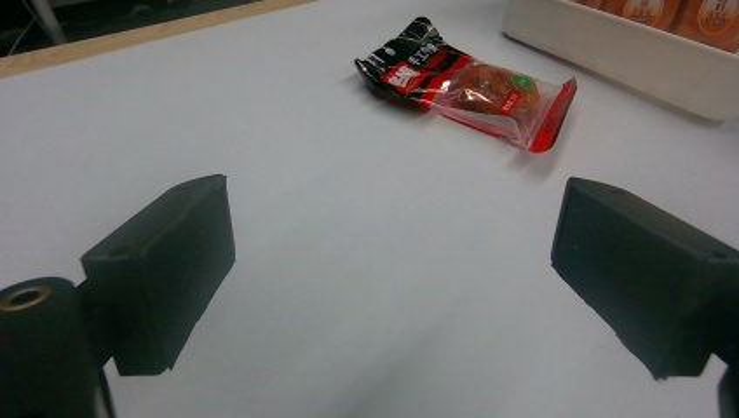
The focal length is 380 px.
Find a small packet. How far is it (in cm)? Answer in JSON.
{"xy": [506, 103], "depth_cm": 26.0}
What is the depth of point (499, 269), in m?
0.192
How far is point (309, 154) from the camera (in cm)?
23.8
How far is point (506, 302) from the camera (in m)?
0.179
